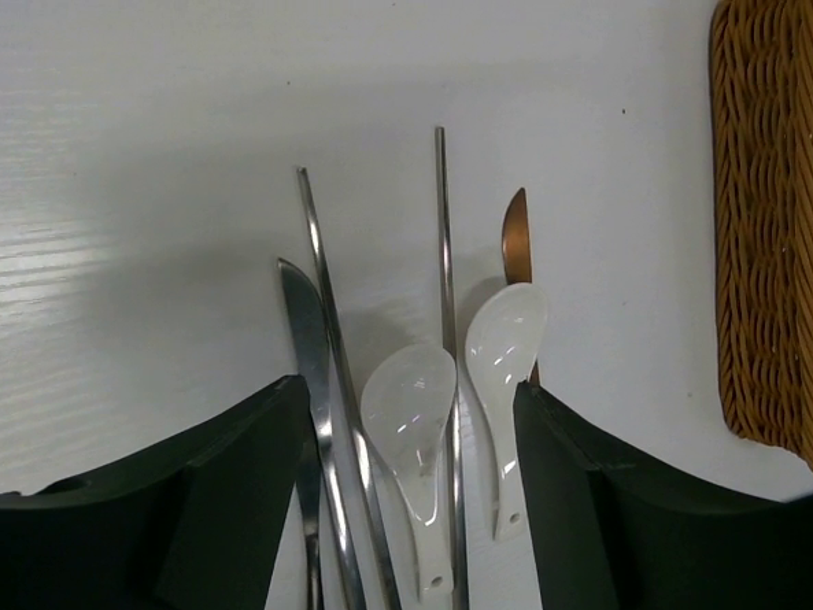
How far does the wicker tray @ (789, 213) lie from the point of view of this shot? Round it. Answer: It's roughly 27 centimeters from the lens.
How far does the white spoon @ (407, 395) lie from the point of view of this shot? Round it. Answer: It's roughly 22 centimeters from the lens.
From the jaws, how far left or right is the wicker tray? Round it. Answer: Roughly 19 centimeters right.
